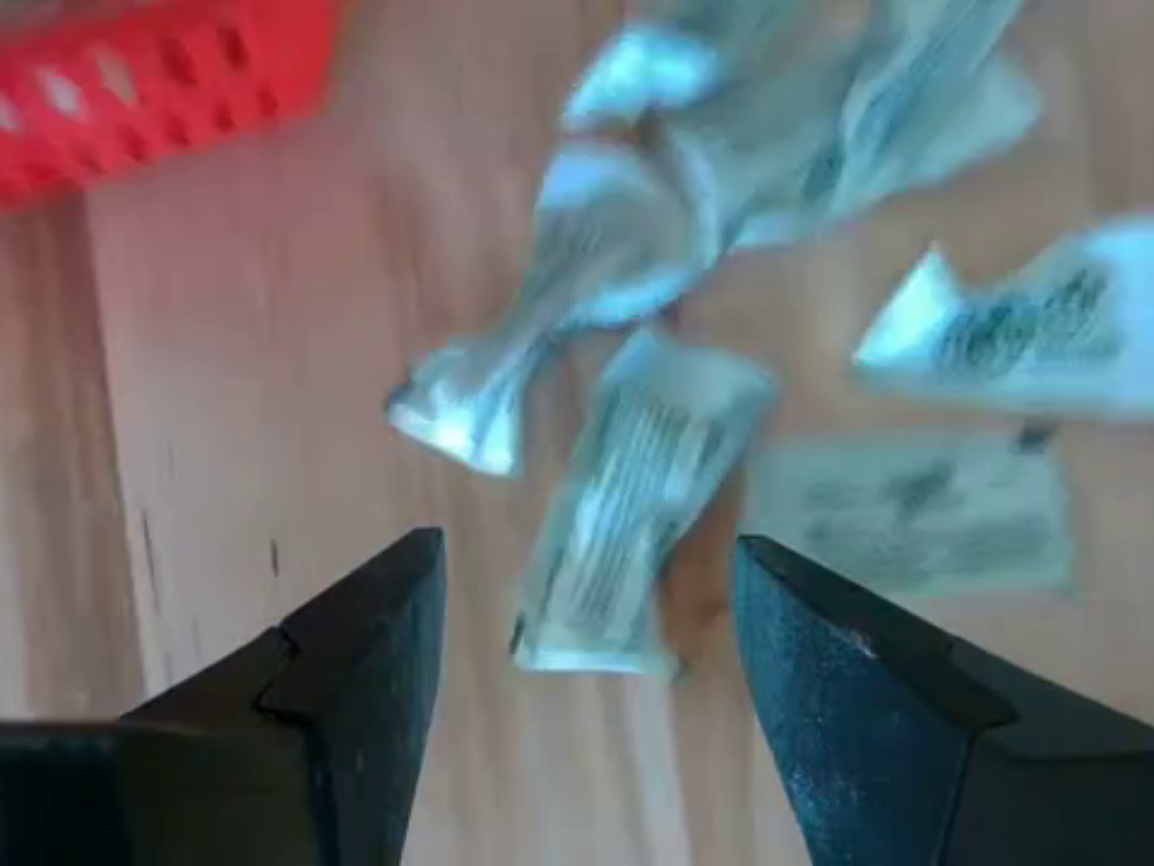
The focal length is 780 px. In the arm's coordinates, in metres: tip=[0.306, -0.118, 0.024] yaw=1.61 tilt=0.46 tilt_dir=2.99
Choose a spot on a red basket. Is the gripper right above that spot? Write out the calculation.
Red basket: pixel (34, 111)
Going straight down, the gripper lands at: (575, 564)
Offset right in the picture: about -0.074 m
Offset up in the picture: about 0.060 m
Picture right, in the arm's axes = (cos(yaw), sin(yaw)) = (cos(1.61), sin(1.61)) = (-0.039, 0.999)
Picture up, in the arm's axes = (-sin(yaw), cos(yaw)) = (-0.999, -0.039)
Move = offset right * picture right + offset up * picture up = -0.074 * (-0.039, 0.999) + 0.060 * (-0.999, -0.039) = (-0.057, -0.076) m
Target = tip + move = (0.306, -0.118) + (-0.057, -0.076) = (0.249, -0.194) m
Distance to move = sqrt((-0.057)^2 + (-0.076)^2) = 0.095 m
Lined up (within 0.02 m)? 0.095 >= 0.02, so no
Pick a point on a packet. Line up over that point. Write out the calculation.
Packet: pixel (681, 398)
Going straight down, the gripper lands at: (575, 564)
Offset right in the picture: about 0.019 m
Offset up in the picture: about 0.029 m
Picture right, in the arm's axes = (cos(yaw), sin(yaw)) = (cos(1.61), sin(1.61)) = (-0.039, 0.999)
Picture up, in the arm's axes = (-sin(yaw), cos(yaw)) = (-0.999, -0.039)
Move = offset right * picture right + offset up * picture up = 0.019 * (-0.039, 0.999) + 0.029 * (-0.999, -0.039) = (-0.030, 0.018) m
Target = tip + move = (0.306, -0.118) + (-0.030, 0.018) = (0.276, -0.100) m
Distance to move = sqrt((-0.030)^2 + 0.018^2) = 0.035 m
Already lined up (within 0.02 m)? 0.035 >= 0.02, so no
